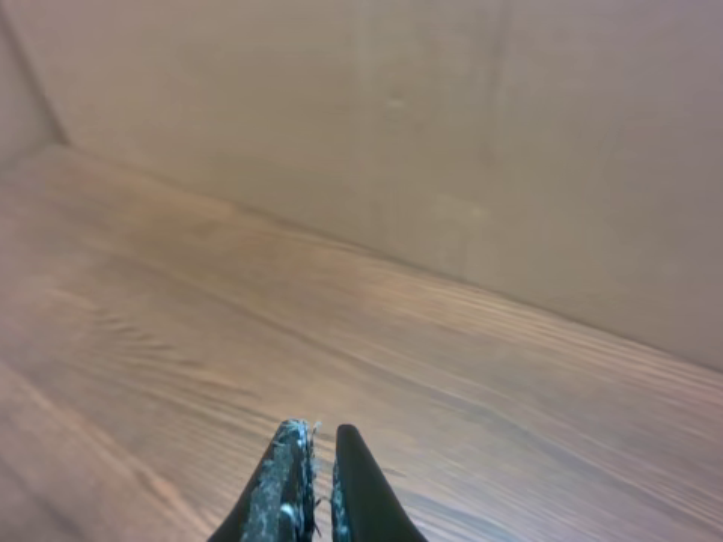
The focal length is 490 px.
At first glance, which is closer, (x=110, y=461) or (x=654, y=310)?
(x=110, y=461)

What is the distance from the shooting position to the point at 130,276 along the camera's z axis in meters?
0.669

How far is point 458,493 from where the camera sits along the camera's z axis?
44.8cm

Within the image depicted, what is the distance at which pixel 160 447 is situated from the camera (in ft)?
1.602

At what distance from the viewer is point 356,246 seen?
69.0 centimetres

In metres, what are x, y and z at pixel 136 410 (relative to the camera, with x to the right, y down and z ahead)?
(-0.247, 0.153, 0.519)

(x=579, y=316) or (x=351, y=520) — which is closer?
(x=351, y=520)

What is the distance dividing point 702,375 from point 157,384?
585 mm

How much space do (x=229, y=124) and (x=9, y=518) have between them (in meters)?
0.518

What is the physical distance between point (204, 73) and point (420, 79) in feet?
1.017

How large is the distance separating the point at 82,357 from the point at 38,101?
2.031ft

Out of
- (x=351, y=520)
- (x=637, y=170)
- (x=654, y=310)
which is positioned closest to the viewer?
(x=351, y=520)

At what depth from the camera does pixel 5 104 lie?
0.867 m

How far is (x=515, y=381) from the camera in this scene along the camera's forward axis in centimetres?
52.9

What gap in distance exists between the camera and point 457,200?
55.9cm

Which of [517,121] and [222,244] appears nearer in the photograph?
[517,121]

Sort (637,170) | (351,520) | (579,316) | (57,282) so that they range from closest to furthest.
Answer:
(351,520)
(637,170)
(579,316)
(57,282)

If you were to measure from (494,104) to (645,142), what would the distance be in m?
0.130

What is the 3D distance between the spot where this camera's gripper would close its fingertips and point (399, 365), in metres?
0.461

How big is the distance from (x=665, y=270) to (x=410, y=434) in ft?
0.961

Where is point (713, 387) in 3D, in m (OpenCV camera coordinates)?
(0.355, 0.118, 0.515)

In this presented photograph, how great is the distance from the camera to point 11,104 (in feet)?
2.871

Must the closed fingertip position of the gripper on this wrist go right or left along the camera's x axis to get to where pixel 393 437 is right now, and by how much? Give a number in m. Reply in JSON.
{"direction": "right", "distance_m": 0.038}

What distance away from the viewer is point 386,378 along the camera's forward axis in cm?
53.7

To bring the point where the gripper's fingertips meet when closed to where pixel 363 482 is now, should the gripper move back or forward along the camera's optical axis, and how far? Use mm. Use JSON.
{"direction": "back", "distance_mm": 25}

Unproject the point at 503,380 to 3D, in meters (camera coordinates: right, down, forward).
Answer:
(0.151, 0.116, 0.531)

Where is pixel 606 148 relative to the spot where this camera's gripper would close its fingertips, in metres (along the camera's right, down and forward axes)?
(0.220, -0.142, 0.346)
